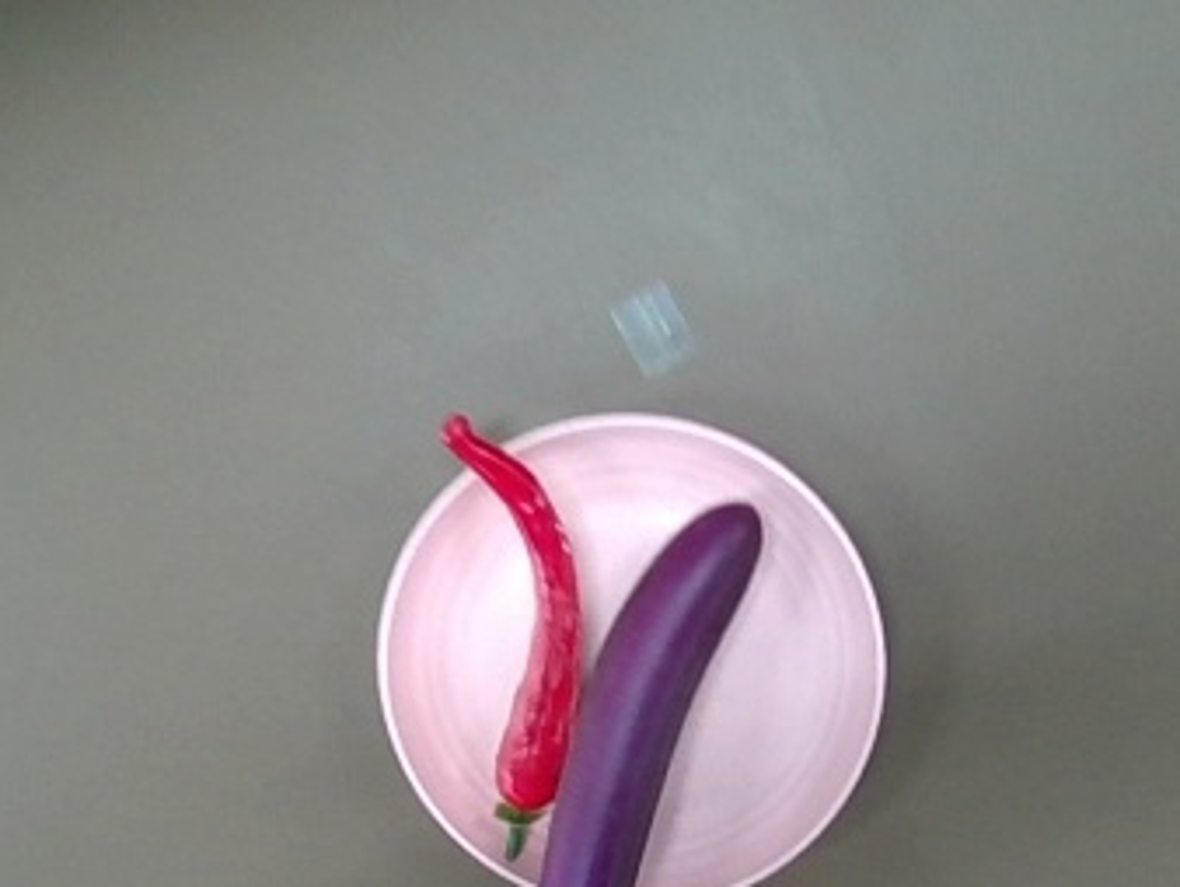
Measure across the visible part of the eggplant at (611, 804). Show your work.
Real size ≈ 3.9 cm
Opposite edges: (560, 787), (656, 819)
Apparent size = √((656 − 560)² + (819 − 787)²) = 101 px
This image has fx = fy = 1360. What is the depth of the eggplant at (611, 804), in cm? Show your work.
Depth = focal length × real size ÷ apparent size = 1360 × 3.9 ÷ 101 = 52.5 cm
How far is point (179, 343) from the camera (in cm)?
55.1
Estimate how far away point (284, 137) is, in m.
0.531
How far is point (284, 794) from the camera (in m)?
0.580
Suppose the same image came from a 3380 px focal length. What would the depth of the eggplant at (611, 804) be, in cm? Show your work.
Depth = focal length × real size ÷ apparent size = 3380 × 3.9 ÷ 101 = 130.5 cm
